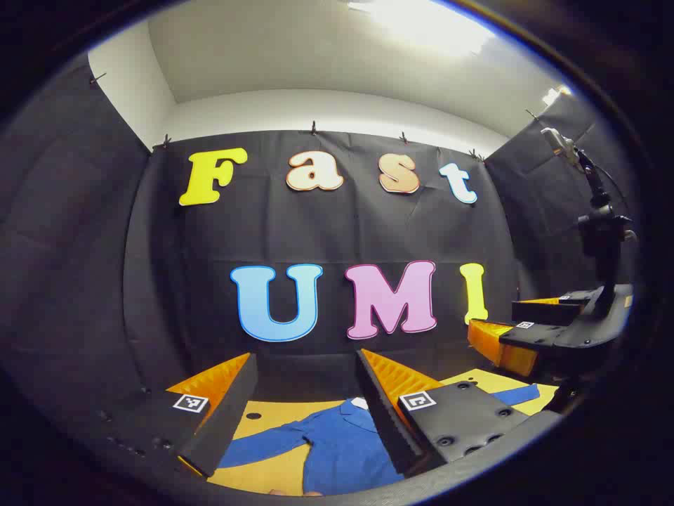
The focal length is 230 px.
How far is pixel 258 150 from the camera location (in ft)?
2.593

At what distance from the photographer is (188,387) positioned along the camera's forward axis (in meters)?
0.070

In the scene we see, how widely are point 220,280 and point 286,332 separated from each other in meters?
0.307

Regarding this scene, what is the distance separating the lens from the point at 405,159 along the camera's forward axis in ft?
2.845

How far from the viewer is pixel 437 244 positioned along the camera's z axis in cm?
73.7

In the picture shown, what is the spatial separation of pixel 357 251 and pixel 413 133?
0.765 m

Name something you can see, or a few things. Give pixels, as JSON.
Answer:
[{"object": "ceiling fixture", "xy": [423, 24]}]

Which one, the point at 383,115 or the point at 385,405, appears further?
the point at 383,115

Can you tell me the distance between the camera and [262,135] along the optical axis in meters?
0.806

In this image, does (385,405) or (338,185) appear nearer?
(385,405)

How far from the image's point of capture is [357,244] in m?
0.781

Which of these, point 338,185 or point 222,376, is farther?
point 338,185

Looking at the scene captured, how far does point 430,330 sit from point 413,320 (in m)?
0.075

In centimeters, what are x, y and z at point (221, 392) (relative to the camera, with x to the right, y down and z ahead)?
(-5.0, 7.3, 7.4)

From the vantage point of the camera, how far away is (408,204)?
80.1 cm

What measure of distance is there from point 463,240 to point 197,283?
0.969 m

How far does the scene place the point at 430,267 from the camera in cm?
71.9

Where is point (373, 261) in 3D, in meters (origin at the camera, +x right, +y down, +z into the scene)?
(0.124, 0.033, 0.758)
